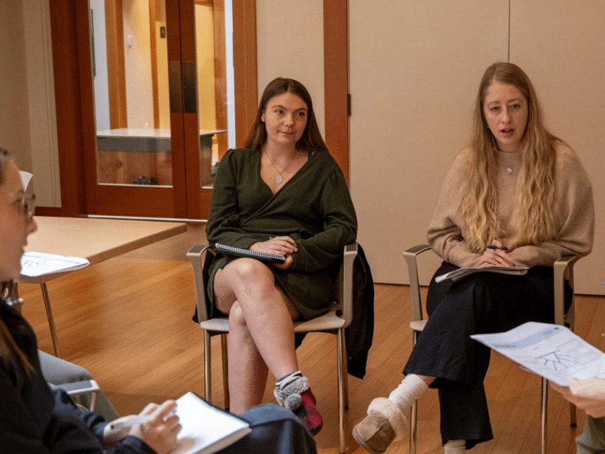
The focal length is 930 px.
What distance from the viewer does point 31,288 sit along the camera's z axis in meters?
5.86

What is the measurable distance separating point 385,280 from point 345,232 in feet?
7.69

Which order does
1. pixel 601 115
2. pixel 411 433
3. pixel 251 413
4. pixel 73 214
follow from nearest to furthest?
pixel 251 413, pixel 411 433, pixel 601 115, pixel 73 214

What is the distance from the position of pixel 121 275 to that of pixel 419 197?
203 centimetres

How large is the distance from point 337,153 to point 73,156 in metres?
3.37

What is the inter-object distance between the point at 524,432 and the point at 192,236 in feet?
14.6

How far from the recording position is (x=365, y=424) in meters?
2.68

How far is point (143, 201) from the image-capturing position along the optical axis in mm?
8061

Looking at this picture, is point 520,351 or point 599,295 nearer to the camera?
point 520,351

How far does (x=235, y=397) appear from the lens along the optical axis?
10.3 ft

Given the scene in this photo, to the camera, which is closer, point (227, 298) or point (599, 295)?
point (227, 298)

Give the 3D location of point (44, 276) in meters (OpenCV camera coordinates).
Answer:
(-0.78, 0.15, 2.84)

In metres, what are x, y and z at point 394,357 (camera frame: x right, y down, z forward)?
(0.41, 0.58, 4.13)

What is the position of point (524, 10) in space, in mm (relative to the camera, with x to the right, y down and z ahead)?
(1212, -1177, 5061)

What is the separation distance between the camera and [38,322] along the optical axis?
4.93 metres

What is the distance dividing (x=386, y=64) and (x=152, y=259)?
2292 millimetres

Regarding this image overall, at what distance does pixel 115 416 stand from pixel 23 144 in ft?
21.1

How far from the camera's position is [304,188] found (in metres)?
3.35

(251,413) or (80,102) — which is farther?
(80,102)

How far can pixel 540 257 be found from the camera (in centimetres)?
302

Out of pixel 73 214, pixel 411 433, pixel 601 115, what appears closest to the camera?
pixel 411 433

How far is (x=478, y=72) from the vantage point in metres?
5.19

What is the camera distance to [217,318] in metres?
3.22
